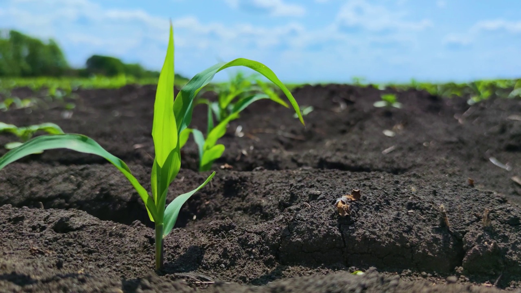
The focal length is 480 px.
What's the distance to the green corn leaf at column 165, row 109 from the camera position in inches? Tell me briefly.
Its depth is about 12.2 in.
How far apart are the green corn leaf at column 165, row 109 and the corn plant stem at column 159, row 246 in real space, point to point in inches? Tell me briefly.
The distance is about 3.8 in.
